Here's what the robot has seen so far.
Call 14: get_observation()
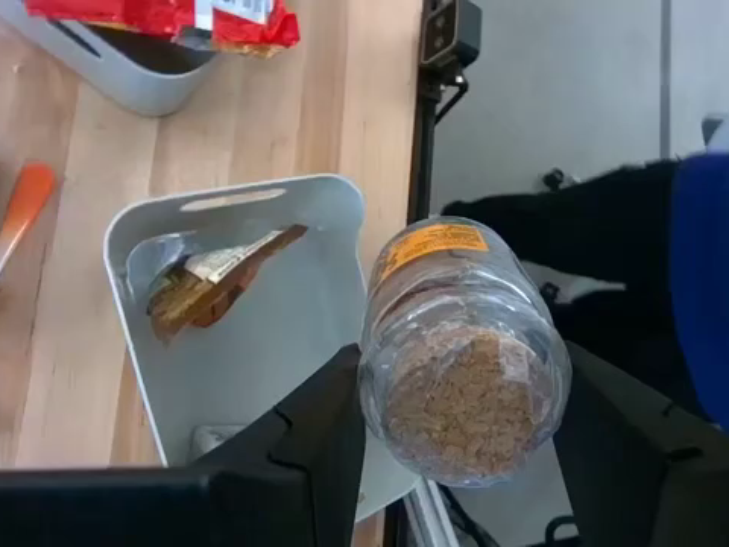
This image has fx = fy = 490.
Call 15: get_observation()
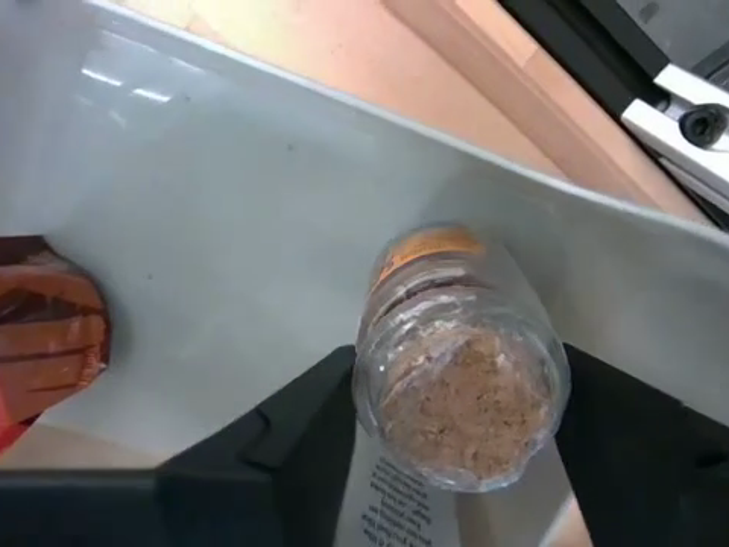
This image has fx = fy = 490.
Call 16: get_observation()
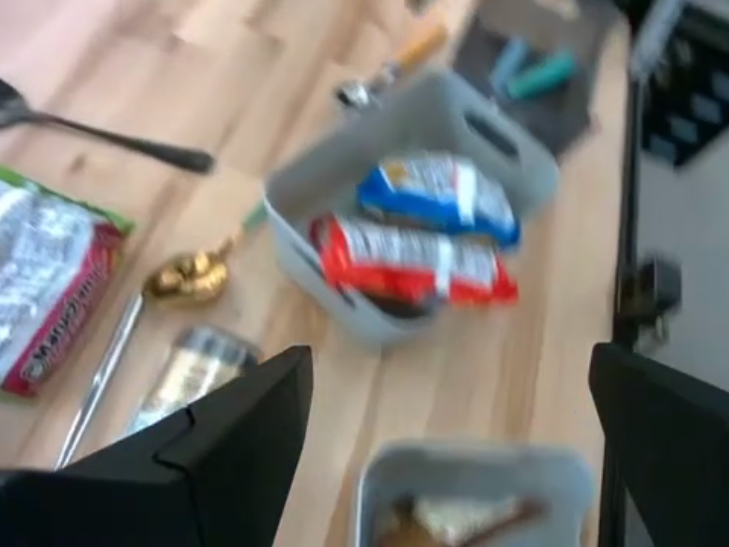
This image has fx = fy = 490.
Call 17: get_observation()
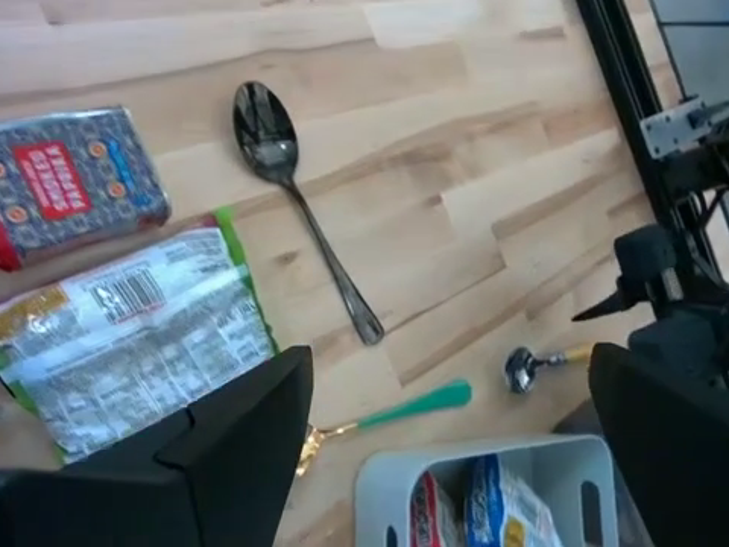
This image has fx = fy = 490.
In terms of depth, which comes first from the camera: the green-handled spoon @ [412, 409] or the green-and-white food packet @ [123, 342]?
The nearer one is the green-and-white food packet.

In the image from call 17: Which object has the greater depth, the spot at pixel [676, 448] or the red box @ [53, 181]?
I think the red box @ [53, 181].

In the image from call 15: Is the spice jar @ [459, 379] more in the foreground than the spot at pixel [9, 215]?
yep

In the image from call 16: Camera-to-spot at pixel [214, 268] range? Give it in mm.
Its depth is about 352 millimeters.

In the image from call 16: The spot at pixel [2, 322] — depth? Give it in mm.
I'd estimate 288 millimeters.

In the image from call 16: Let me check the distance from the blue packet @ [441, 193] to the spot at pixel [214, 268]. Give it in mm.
Roughly 165 millimeters in a straight line.

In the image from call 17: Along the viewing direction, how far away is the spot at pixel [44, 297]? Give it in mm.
Around 258 millimeters.

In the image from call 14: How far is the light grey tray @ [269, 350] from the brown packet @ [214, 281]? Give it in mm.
It's about 127 millimeters.

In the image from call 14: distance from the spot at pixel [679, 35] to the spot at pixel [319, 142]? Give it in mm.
About 2332 millimeters.

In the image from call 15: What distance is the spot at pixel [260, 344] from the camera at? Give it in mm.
Approximately 156 millimeters.

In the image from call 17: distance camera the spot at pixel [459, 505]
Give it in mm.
The camera is 365 millimeters from the spot at pixel [459, 505].

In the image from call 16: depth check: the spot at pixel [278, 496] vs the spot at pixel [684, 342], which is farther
The spot at pixel [684, 342], by depth.

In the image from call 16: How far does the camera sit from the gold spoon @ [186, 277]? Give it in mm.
I'd estimate 333 millimeters.

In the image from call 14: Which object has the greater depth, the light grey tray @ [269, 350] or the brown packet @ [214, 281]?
It would be the light grey tray.

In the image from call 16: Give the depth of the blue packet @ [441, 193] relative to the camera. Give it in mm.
I'd say 307 millimeters.

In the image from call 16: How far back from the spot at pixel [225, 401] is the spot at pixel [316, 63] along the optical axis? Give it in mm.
The spot at pixel [316, 63] sits 393 millimeters further back.

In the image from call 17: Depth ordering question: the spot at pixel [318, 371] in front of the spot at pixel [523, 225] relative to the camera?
yep

